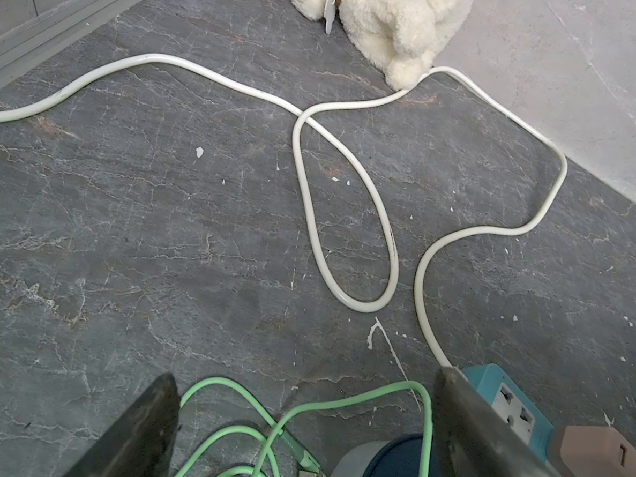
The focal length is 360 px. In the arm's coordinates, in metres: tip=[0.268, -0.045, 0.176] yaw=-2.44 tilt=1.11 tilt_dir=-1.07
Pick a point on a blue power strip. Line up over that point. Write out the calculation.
Blue power strip: at (488, 377)
Going straight down, the gripper lands at: (209, 429)
Error right in the image ≈ 0.197 m
Error up in the image ≈ 0.031 m
Image right, in the arm's axes = (cos(yaw), sin(yaw)) = (cos(-2.44), sin(-2.44)) = (-0.764, -0.645)
Image up, in the arm's axes = (-sin(yaw), cos(yaw)) = (0.645, -0.764)
Move = error right × image right + error up × image up = 0.197 × (-0.764, -0.645) + 0.031 × (0.645, -0.764) = (-0.131, -0.151) m
New position = tip + move = (0.268, -0.045) + (-0.131, -0.151) = (0.137, -0.196) m
Distance to move = √((-0.131)² + (-0.151)²) = 0.200 m
Lined up to begin with (within 0.02 m)? 0.200 ≥ 0.02, so no
